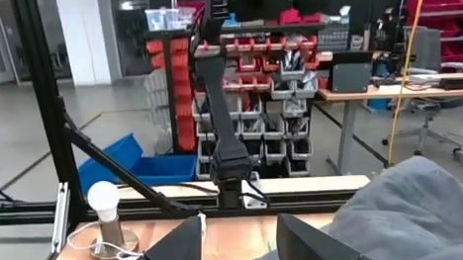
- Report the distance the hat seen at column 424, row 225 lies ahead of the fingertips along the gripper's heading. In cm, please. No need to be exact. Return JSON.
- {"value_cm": 14}
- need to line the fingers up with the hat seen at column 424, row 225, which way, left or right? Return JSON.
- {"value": "right"}
